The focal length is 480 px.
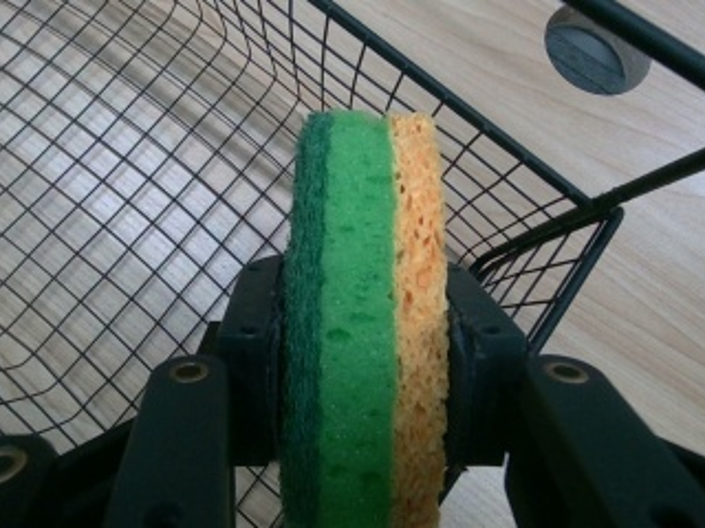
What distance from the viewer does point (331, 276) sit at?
0.07m

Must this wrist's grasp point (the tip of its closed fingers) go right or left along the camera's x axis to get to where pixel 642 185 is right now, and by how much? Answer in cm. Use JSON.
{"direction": "right", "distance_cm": 6.1}

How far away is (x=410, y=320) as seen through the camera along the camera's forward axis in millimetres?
74

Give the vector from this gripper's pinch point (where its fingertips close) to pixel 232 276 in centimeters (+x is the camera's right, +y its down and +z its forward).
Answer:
(-4.4, -0.2, 6.5)

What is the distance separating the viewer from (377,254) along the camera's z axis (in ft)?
0.25

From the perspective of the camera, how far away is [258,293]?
0.284 feet

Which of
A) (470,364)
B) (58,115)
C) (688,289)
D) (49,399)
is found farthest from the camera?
(688,289)

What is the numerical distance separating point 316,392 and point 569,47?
0.23m

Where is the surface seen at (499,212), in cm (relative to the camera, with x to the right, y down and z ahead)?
(5.9, -2.1, 20.1)

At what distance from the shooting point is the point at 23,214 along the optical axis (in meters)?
0.17

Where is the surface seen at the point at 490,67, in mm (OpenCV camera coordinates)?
(60, -87, 215)

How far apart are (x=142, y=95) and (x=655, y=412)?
0.24 m

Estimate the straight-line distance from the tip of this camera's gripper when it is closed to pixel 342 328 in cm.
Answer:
4.0

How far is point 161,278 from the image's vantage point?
6.81 inches

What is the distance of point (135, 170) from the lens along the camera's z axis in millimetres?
180

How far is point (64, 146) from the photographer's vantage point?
178mm

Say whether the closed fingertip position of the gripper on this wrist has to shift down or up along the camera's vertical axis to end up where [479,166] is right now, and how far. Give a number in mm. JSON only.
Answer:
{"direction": "up", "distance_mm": 47}

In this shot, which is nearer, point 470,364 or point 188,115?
point 470,364

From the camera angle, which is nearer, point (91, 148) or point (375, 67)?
point (91, 148)

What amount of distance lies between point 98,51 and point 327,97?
0.316ft

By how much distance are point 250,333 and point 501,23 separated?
0.21 meters

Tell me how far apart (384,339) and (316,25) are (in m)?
0.18

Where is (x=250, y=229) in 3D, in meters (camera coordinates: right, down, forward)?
(-0.040, -0.013, 0.183)

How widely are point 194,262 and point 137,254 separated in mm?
22

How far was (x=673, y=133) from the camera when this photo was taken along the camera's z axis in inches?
8.74

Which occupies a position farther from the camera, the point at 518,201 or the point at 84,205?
the point at 518,201

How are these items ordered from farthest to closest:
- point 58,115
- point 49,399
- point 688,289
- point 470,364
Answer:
point 688,289 > point 58,115 > point 49,399 > point 470,364
